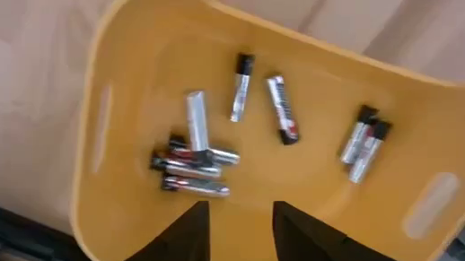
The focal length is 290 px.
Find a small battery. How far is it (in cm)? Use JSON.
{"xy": [288, 125], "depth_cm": 19.8}
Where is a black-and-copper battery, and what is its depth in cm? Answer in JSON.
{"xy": [208, 188], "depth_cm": 20.8}
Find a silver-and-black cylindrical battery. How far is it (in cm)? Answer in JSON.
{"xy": [374, 140], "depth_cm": 20.5}
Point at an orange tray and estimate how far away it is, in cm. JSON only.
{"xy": [169, 44], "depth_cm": 17.7}
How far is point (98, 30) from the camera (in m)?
0.10
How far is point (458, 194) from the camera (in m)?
0.16
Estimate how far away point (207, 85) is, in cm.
19.0
